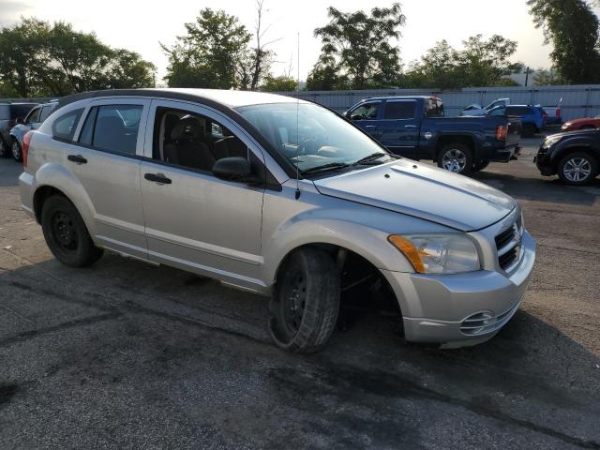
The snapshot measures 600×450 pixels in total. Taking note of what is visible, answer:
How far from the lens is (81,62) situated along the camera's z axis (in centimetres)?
4809

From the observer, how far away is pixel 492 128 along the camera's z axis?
10.8 meters

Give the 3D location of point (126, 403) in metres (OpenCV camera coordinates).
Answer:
(-0.98, 1.01, 2.86)

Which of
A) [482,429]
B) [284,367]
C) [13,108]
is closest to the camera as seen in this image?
[482,429]

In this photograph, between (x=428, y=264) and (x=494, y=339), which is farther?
(x=494, y=339)

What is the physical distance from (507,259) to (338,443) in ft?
5.35

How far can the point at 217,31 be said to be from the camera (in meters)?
41.5

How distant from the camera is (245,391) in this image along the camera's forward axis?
2980 millimetres

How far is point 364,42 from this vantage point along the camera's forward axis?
39844 millimetres

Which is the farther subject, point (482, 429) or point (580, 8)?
point (580, 8)

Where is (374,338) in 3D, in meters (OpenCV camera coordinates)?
(0.54, 0.82, 3.65)

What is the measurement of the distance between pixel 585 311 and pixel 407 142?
8.17m

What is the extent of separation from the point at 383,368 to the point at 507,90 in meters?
29.2

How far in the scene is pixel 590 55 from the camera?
126ft

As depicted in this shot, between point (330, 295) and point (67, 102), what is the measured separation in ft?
11.2

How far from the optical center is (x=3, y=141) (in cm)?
1587

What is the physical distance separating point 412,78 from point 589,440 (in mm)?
44138

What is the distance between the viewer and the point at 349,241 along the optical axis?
10.1ft

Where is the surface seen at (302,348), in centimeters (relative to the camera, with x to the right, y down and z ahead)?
(2, 80, 327)

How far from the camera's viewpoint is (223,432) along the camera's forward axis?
261 centimetres

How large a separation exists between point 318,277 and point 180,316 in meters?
1.39

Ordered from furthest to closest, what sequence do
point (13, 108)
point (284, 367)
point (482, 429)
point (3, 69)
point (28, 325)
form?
point (3, 69), point (13, 108), point (28, 325), point (284, 367), point (482, 429)

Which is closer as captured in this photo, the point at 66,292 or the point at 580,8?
the point at 66,292
